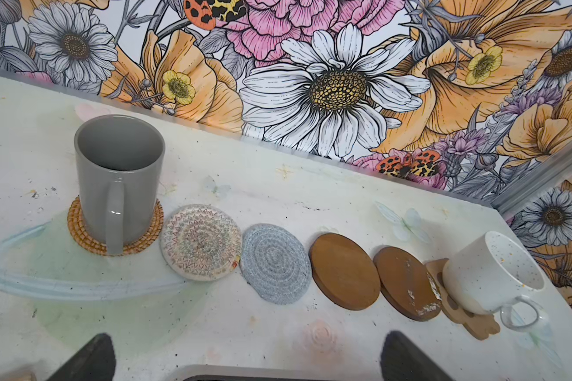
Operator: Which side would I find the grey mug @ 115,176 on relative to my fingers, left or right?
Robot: left
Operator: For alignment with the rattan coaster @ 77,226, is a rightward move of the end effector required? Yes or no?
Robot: no
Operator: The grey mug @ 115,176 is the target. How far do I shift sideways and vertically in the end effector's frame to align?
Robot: 4.5 in left, 0.9 in down
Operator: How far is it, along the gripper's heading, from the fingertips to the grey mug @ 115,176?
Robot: 6.9 in
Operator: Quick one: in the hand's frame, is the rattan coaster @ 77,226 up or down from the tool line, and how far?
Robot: 4.1 in down
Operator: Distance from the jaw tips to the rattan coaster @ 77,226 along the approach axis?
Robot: 8.7 in
